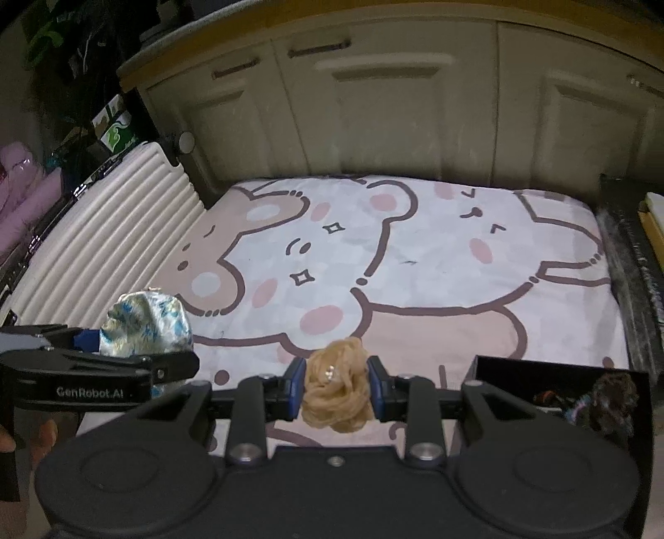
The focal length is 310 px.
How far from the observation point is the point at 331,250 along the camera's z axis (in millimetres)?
432

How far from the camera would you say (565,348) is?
27.3 cm

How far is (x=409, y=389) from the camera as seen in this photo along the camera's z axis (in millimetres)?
85

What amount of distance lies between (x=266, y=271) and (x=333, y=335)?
15.2cm

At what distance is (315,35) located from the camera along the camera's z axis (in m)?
0.351

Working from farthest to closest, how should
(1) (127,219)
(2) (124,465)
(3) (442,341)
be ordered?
1. (1) (127,219)
2. (3) (442,341)
3. (2) (124,465)

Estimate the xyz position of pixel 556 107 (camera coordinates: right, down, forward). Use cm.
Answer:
(32.7, -27.0, 31.3)

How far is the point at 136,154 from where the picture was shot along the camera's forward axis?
0.448 m

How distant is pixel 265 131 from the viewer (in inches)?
20.93

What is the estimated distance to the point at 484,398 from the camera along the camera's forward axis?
0.249ft

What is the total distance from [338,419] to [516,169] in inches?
19.67

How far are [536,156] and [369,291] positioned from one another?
360 mm

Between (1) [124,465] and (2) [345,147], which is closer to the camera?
(1) [124,465]

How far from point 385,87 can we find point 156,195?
1.451 feet

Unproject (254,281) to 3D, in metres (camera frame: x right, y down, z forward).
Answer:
(-0.118, -0.009, 0.427)

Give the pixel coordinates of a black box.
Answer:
(581, 398)

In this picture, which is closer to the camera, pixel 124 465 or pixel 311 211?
pixel 124 465

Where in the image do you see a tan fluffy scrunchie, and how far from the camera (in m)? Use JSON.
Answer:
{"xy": [336, 386], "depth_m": 0.121}

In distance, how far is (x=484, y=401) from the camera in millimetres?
73
